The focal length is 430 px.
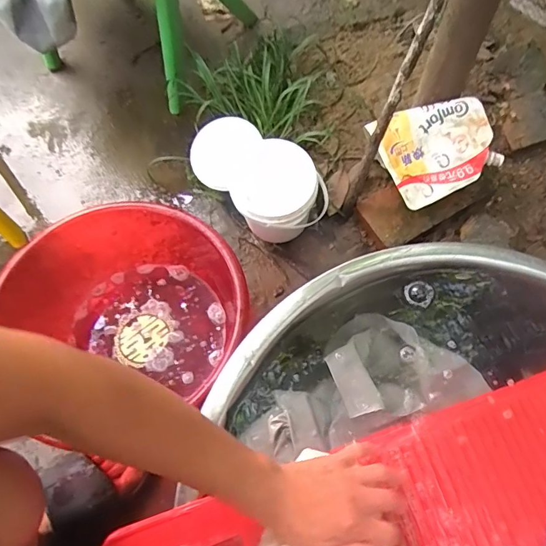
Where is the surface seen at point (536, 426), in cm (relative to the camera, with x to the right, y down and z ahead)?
(31.8, 18.6, 48.4)

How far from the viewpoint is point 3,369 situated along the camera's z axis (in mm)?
271

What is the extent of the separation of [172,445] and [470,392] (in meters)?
0.382

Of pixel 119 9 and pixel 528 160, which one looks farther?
pixel 119 9

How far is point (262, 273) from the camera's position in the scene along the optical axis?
0.764 meters

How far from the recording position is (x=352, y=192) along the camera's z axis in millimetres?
728

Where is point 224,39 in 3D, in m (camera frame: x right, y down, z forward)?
(-0.108, -0.547, 1.077)

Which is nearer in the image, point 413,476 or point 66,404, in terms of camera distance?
point 66,404

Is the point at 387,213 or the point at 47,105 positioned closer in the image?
the point at 387,213

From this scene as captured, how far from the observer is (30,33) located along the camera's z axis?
77.6cm

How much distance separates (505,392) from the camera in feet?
1.673

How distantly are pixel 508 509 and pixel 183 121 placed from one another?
86.0cm

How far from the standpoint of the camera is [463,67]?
0.692 meters

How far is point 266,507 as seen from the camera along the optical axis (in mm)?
378

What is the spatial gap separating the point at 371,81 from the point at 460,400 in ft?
2.161

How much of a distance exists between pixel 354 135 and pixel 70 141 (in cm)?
53.6

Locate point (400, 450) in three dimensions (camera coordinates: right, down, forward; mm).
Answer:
(149, 206, 478)

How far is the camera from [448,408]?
512mm

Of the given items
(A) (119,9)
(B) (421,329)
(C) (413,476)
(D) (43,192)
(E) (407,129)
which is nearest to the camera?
(C) (413,476)

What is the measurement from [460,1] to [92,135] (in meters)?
0.673

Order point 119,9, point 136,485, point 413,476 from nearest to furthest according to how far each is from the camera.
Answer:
point 413,476, point 136,485, point 119,9

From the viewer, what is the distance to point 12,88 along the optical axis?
0.956 meters

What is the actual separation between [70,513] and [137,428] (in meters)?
0.353
